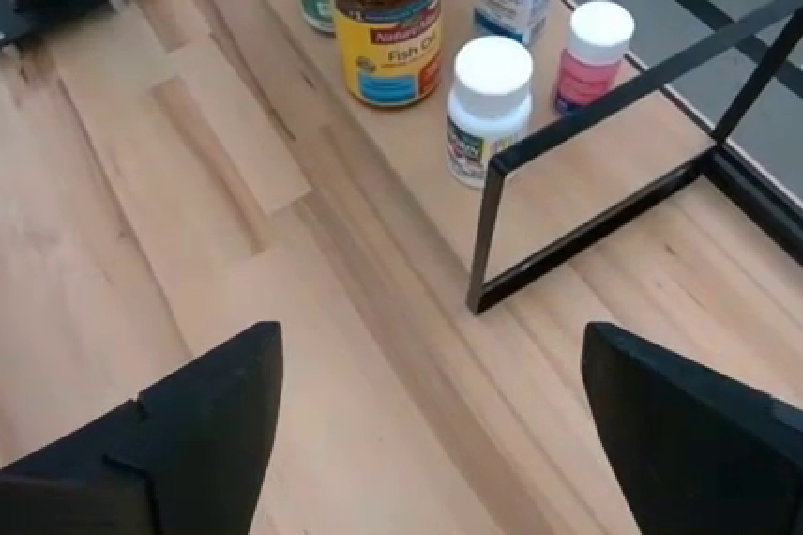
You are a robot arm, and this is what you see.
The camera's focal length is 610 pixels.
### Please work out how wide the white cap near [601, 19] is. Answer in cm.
Approx. 4 centimetres.

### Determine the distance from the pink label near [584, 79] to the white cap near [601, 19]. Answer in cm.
Approx. 4 centimetres.

